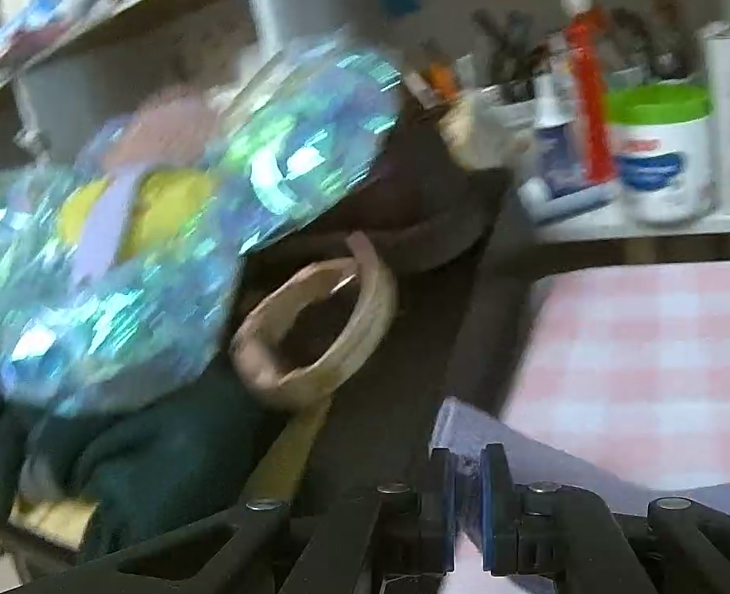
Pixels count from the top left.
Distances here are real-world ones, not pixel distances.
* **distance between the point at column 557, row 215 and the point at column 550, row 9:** 251 millimetres.
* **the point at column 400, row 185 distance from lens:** 319 millimetres.
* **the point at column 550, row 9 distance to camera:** 557 millimetres.
